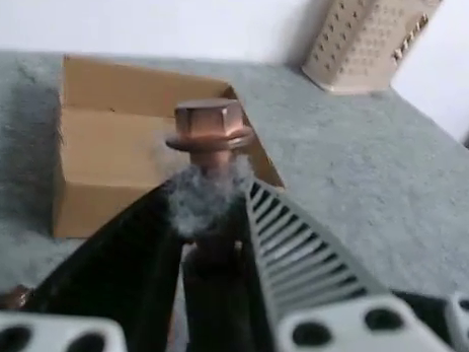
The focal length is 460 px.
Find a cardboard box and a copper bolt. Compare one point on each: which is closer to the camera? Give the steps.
Cardboard box: pixel (116, 120), depth: about 41.4 cm
Copper bolt: pixel (211, 130), depth: about 10.8 cm
Compare the depths: 10.8 < 41.4
Answer: copper bolt
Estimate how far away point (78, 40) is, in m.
0.475
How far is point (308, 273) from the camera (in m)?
0.085
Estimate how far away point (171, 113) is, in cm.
43.1
